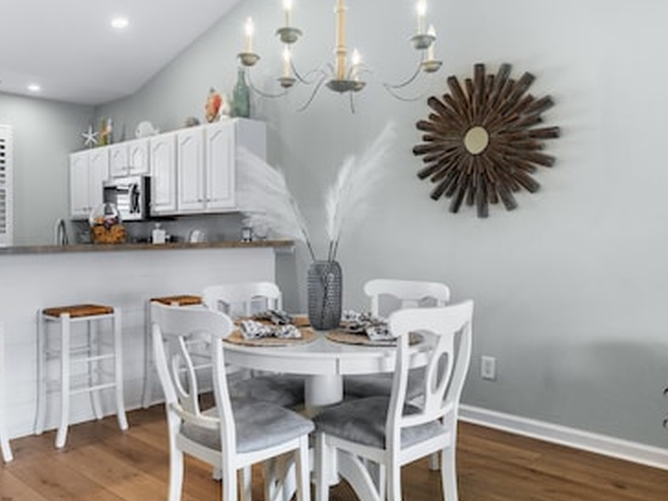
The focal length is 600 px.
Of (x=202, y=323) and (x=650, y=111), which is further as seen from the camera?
(x=650, y=111)

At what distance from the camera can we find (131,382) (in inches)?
152

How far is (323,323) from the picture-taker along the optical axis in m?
2.53

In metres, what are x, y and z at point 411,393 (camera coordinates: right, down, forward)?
(0.34, 0.64, 2.71)

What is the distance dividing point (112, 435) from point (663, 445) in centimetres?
292

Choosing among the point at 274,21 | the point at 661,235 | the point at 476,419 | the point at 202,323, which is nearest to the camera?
the point at 202,323

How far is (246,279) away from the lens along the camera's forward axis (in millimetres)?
4542

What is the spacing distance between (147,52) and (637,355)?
4.62 metres

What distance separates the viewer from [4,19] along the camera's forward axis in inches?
176

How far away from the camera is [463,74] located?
372cm

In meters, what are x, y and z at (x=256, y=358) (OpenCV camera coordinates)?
(-0.28, 0.39, 2.12)

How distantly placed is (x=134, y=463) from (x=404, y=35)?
10.1 ft

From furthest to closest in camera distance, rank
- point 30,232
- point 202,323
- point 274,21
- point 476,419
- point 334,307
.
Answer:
1. point 30,232
2. point 274,21
3. point 476,419
4. point 334,307
5. point 202,323

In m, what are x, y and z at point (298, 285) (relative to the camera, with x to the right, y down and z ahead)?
(-0.29, 0.27, 4.68)

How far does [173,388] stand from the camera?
2179mm

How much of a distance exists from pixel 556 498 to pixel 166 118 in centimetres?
464

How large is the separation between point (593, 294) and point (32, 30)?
459 centimetres

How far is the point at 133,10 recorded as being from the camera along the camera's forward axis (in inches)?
186

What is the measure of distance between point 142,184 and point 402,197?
260 centimetres

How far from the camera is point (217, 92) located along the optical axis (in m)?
5.19

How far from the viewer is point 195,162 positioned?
4954 millimetres
